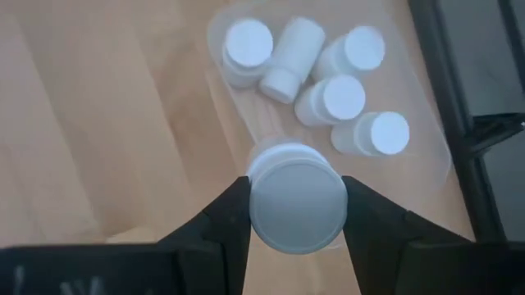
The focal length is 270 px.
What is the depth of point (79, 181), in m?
0.249
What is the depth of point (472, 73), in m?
0.316
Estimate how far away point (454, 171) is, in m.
0.317
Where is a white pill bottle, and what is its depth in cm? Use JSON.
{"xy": [295, 197], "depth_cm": 9.3}
